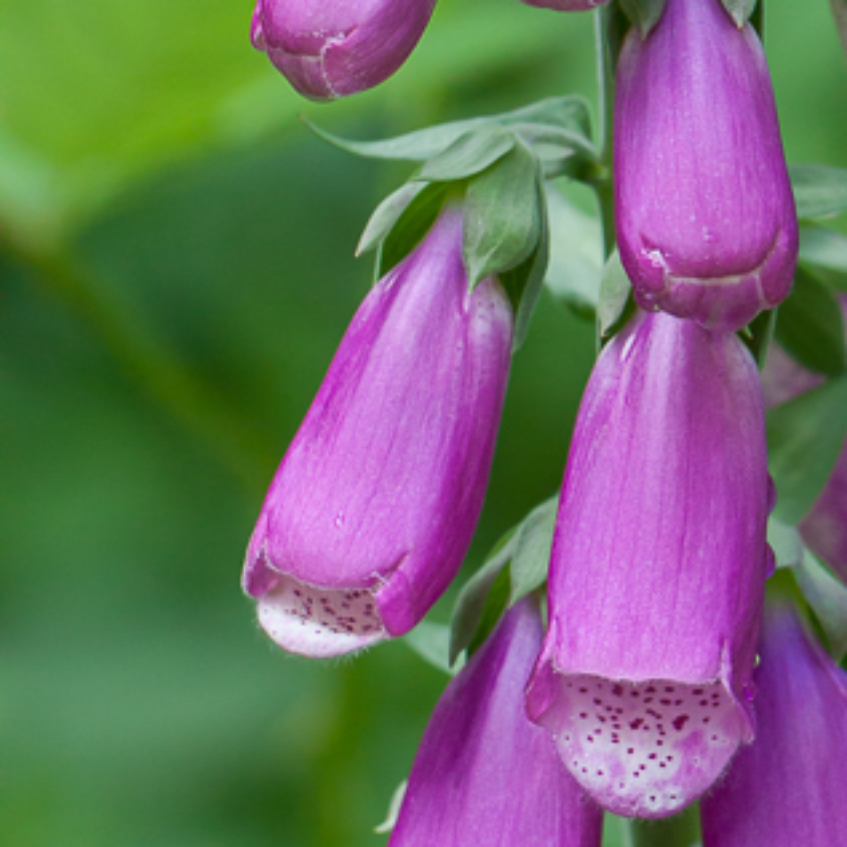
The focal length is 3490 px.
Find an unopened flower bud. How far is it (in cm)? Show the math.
Pixel: (388, 458)
Endpoints: (308, 650), (458, 212)
Apparent span = √((458 - 308)² + (650 - 212)²) = 463 px
Real span ≈ 3.6 cm
Depth = focal length × real span / apparent span = 3490 × 3.6 / 463 = 27.1 cm
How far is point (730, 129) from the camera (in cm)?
25.5
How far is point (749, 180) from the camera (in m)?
0.252
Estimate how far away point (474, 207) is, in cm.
27.6
